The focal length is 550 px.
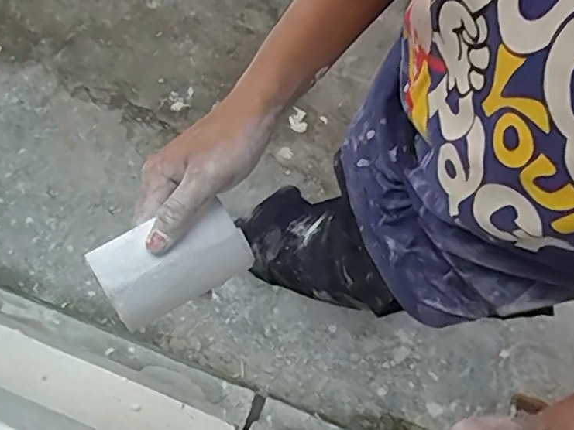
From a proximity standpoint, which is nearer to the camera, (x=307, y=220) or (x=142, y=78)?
(x=307, y=220)

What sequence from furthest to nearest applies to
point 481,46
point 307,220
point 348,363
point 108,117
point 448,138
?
point 108,117 > point 348,363 > point 307,220 > point 448,138 > point 481,46

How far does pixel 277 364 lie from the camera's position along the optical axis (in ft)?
4.690

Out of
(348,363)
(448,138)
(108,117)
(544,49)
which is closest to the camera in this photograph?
(544,49)

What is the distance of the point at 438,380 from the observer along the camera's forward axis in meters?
1.450

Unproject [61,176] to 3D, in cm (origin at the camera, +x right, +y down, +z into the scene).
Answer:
(-64.9, -11.0, 155.9)

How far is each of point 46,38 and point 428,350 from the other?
1.429 m

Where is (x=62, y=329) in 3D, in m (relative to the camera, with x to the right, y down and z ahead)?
(-0.383, 0.197, 0.924)

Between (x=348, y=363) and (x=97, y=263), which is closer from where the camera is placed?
(x=97, y=263)

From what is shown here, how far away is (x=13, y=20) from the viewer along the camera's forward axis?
5.396ft

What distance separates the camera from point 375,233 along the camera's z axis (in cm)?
57.2

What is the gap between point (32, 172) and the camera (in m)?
1.550

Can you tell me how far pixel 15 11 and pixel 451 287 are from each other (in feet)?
5.385

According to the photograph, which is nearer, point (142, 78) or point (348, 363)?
point (348, 363)

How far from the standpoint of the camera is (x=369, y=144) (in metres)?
0.585

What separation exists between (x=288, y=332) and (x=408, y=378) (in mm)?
326

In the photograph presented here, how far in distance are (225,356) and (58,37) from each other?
1072 millimetres

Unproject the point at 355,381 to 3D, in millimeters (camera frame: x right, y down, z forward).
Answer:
(175, 426, 1431)

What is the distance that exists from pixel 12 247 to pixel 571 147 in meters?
1.530

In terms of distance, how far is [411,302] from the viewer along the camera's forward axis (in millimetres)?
549

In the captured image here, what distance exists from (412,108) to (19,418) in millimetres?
385

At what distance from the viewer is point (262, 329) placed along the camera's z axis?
4.775 ft

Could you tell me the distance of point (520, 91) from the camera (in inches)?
10.51
